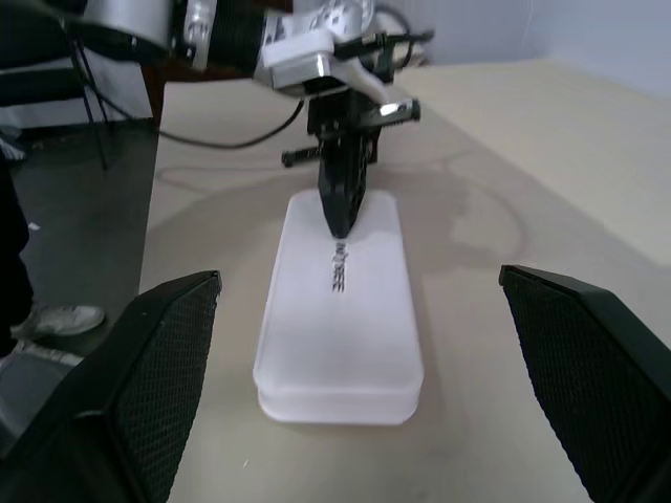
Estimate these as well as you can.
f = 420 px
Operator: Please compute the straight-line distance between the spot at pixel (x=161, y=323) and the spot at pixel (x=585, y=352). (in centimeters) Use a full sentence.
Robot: In the real scene, the spot at pixel (x=161, y=323) and the spot at pixel (x=585, y=352) are separated by 7.2 centimeters, point to point.
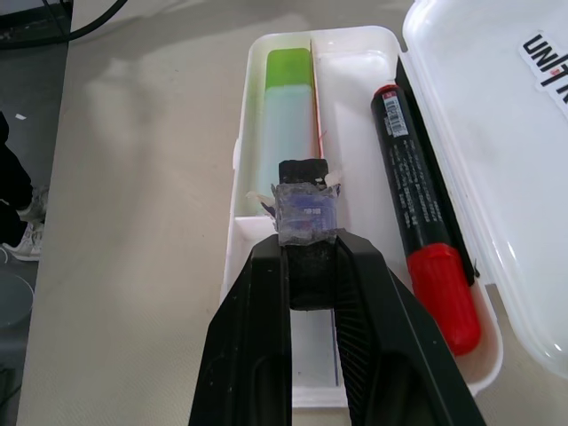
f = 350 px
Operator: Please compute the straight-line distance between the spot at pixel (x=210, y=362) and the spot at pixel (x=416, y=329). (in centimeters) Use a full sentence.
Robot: In the real scene, the spot at pixel (x=210, y=362) and the spot at pixel (x=416, y=329) are separated by 3.7 centimeters, point to point.
